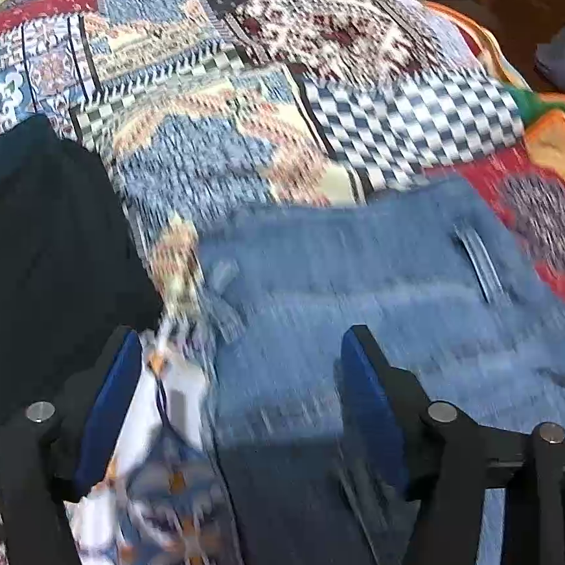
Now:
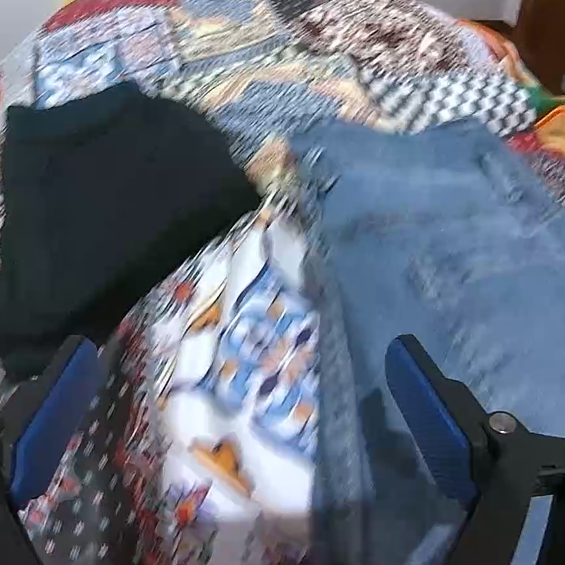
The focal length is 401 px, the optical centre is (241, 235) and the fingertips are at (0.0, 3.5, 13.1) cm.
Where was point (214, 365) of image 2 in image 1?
[116, 539]
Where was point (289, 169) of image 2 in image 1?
[194, 282]
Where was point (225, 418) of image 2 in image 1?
out of view
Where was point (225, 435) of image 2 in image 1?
out of view
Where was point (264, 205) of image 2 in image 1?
[161, 338]
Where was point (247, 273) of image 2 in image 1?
[141, 444]
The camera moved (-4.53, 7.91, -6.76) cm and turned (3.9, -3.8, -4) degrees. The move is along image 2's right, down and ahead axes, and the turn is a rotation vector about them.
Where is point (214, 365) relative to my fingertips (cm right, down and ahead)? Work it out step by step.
Same point in image 1: (116, 539)
Lens distortion: too large to triangulate
Estimated depth ~ 20.1 cm
Right of the camera ~ -1.4 cm
Down from the camera ~ 6.8 cm
From the fingertips = (right, down, depth) - fingertips = (-1.4, 6.8, 20.1) - (0.0, 3.5, 13.1) = (-1.4, 3.3, 7.0) cm
Between the fingers? no
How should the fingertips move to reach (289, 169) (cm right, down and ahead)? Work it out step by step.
Same point in image 1: (194, 282)
Lens distortion: small
Corrected for the turn = (194, 282) rotated by (-3.9, 3.8, 4) degrees = (216, 307)
Parallax in y = 307 - 169 = 138 px
Pixels from centre = 307 - 235 = 72 px
Depth = (focal length * move down - pixels from centre * move ahead) / parallax = (401 * 7.91 - 72 * (-6.76)) / 138 = (3171.91 - (-486.72)) / 138 = 3658.63 / 138 = 26.5 cm
Right of the camera = (x - centre x) * depth / focal length = (289 - 241) * 26.5 / 401 = 3.2 cm
Down from the camera = (y - centre y) * depth / focal length = (169 - 235) * 26.5 / 401 = -4.4 cm
From the fingertips = (right, down, depth) - fingertips = (3.2, -4.4, 26.5) - (0.0, 3.5, 13.1) = (3.2, -7.9, 13.4) cm
Between the fingers? no
